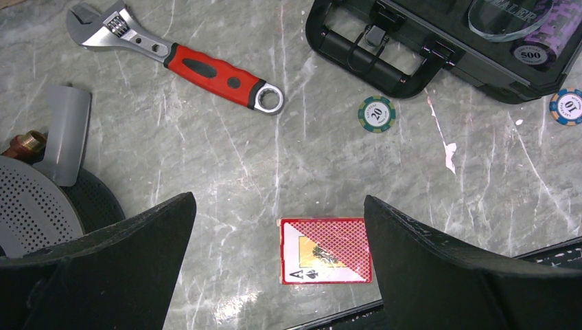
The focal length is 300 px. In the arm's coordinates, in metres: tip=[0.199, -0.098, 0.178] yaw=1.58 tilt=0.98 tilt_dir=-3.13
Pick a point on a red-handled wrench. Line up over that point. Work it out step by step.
Red-handled wrench: pixel (110, 30)
Spot straight below the gripper: (284, 197)
Error right in the image ≈ -0.190 m
Error up in the image ≈ 0.176 m
Image right, in the arm's axes = (cos(yaw), sin(yaw)) = (cos(1.58), sin(1.58)) = (-0.009, 1.000)
Image up, in the arm's axes = (-sin(yaw), cos(yaw)) = (-1.000, -0.009)
Move = error right · image right + error up · image up = -0.190 · (-0.009, 1.000) + 0.176 · (-1.000, -0.009) = (-0.174, -0.192) m
New position = tip + move = (0.199, -0.098) + (-0.174, -0.192) = (0.025, -0.290) m
Length of the move = √((-0.174)² + (-0.192)²) = 0.259 m
Lined up already (within 0.02 m)? 0.259 ≥ 0.02, so no
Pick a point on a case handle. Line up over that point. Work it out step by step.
Case handle: pixel (401, 85)
Spot straight below the gripper: (284, 197)
Error right in the image ≈ 0.118 m
Error up in the image ≈ 0.114 m
Image right, in the arm's axes = (cos(yaw), sin(yaw)) = (cos(1.58), sin(1.58)) = (-0.009, 1.000)
Image up, in the arm's axes = (-sin(yaw), cos(yaw)) = (-1.000, -0.009)
Move = error right · image right + error up · image up = 0.118 · (-0.009, 1.000) + 0.114 · (-1.000, -0.009) = (-0.115, 0.117) m
New position = tip + move = (0.199, -0.098) + (-0.115, 0.117) = (0.084, 0.019) m
Length of the move = √((-0.115)² + 0.117²) = 0.164 m
Lined up already (within 0.02 m)? 0.164 ≥ 0.02, so no
